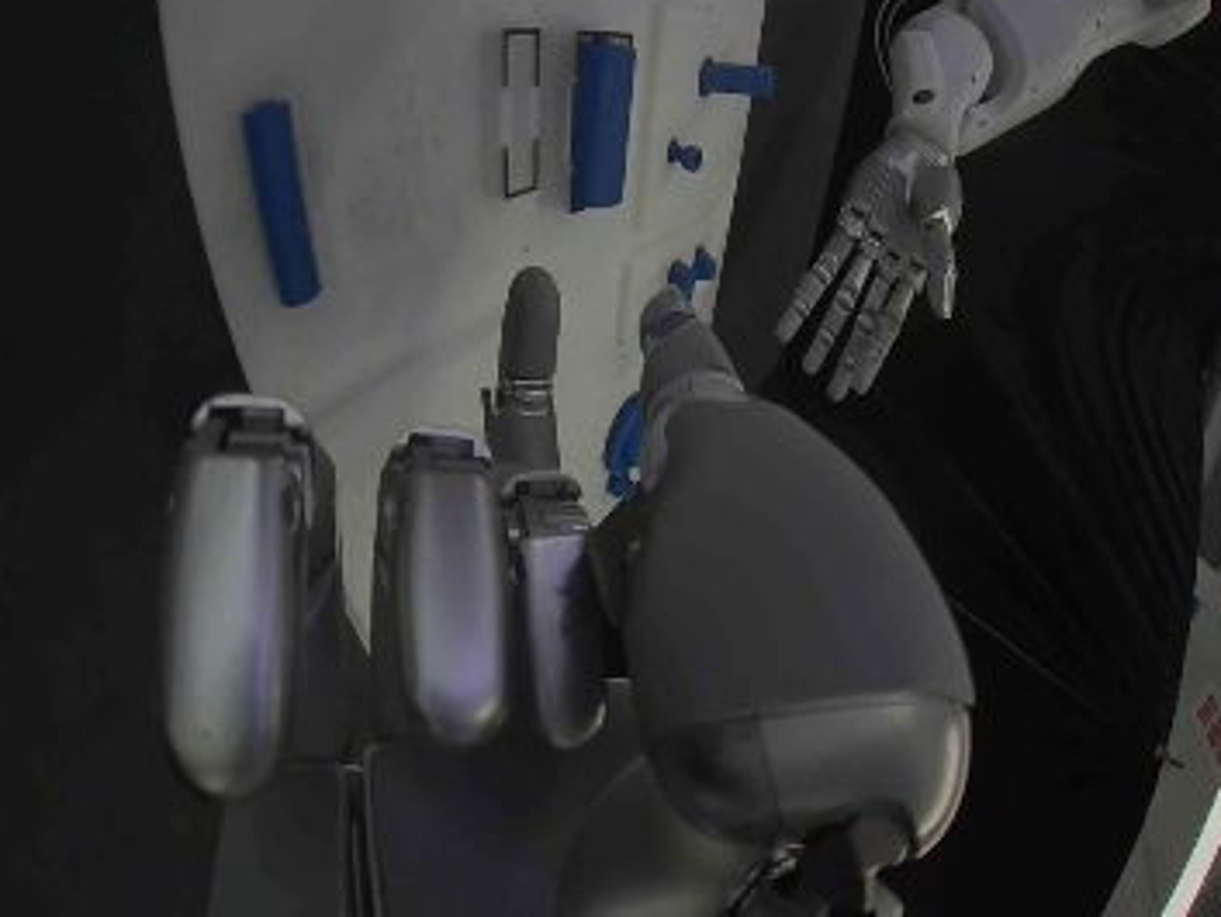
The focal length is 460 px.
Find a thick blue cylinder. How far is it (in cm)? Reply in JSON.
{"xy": [268, 133], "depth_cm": 9.9}
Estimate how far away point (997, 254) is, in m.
0.63
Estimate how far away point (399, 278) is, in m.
0.17
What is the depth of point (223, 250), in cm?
11.1
